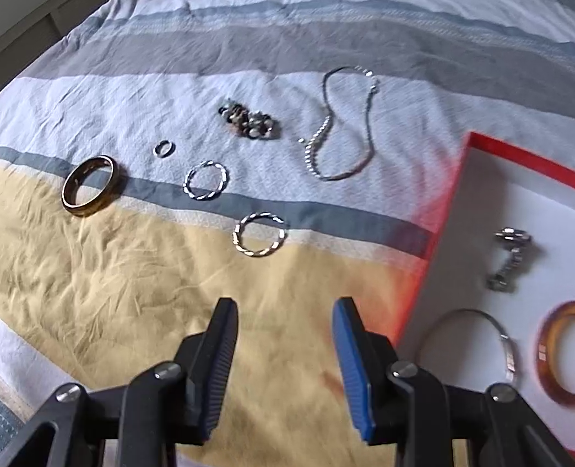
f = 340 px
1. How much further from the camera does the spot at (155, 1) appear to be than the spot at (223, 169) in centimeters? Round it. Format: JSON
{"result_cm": 38}
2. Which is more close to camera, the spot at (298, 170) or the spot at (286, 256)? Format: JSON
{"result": "spot at (286, 256)"}
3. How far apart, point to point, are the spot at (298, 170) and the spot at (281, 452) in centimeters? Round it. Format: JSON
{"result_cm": 21}
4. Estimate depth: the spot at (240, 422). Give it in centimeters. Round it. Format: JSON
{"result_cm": 18}
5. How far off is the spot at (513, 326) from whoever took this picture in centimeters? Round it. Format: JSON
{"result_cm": 19}
